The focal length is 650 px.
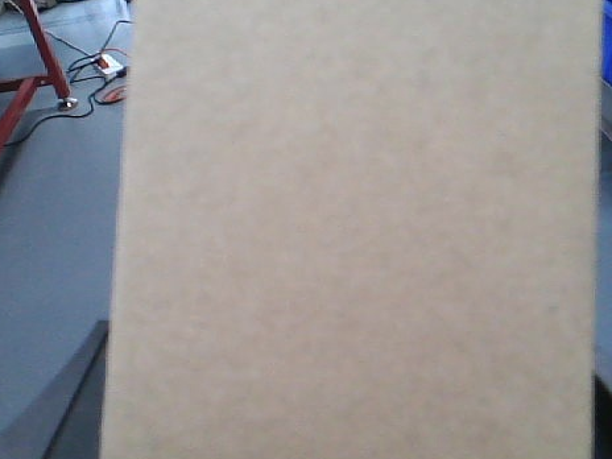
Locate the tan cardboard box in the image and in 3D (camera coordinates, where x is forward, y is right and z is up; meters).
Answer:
[356, 218], at (0.071, 0.006, 0.001)

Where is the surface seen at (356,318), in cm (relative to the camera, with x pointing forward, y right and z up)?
(7.1, 0.5, -1.0)

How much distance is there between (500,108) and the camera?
70 mm

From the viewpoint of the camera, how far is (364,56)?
0.071m

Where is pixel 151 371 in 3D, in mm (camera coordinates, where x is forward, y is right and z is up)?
(72, -17, -15)

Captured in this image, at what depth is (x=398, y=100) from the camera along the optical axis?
71 mm

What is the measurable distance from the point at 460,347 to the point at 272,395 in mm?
21

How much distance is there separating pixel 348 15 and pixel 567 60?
0.024 m

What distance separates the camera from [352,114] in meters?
0.071

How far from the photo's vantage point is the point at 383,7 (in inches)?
2.79

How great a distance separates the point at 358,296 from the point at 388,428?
0.046ft

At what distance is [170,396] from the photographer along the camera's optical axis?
72mm

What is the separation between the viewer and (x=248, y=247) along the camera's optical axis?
0.235 ft

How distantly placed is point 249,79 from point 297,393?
0.035 meters

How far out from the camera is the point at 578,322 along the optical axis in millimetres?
70
